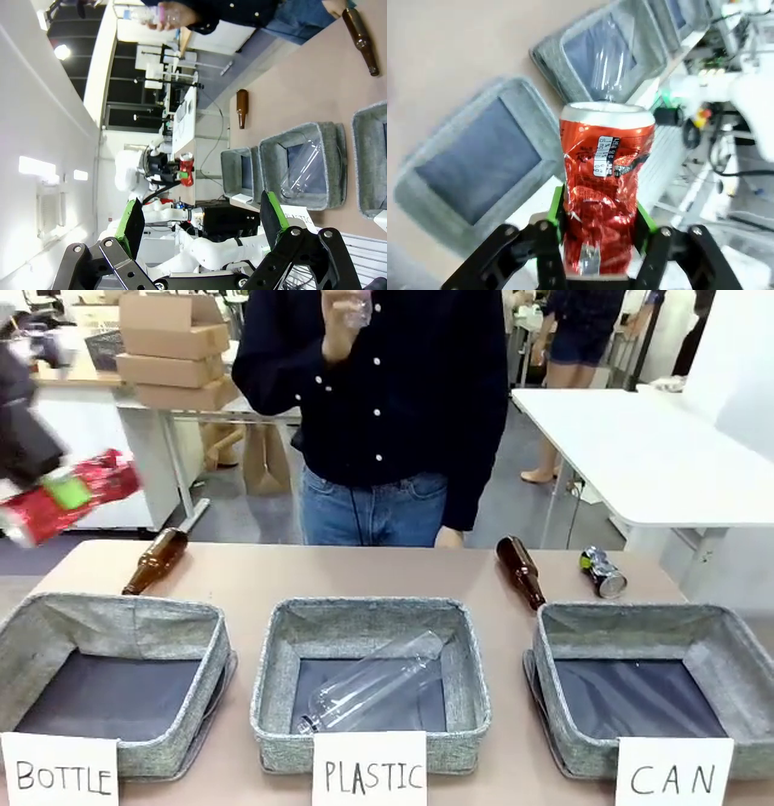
(1) Report the point-to-point distance between the spot at pixel (407, 209) and the crumpled red can located at (605, 182). Give it in cm. Roughly is fine. Answer in JSON.
Solution: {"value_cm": 30}
(2) Nearer to camera: the spot at pixel (687, 60), or the crumpled red can located at (605, 182)? Answer in JSON.
Solution: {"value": "crumpled red can located at (605, 182)"}
(3) ok so the spot at pixel (407, 209) and the spot at pixel (474, 135), which one is further away from the camera in this shot
Answer in JSON.
Solution: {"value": "spot at pixel (474, 135)"}
(4) What's the camera's distance to the spot at pixel (576, 76) in cm? Roughly is fine. Answer in JSON.
Solution: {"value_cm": 36}
(5) Camera distance of the spot at pixel (512, 166) in cm? Roughly is fine. Answer in JSON.
Solution: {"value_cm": 42}
(6) depth of the spot at pixel (677, 193)
Give it in cm. Roughly is fine. Answer in JSON.
Solution: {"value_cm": 94}
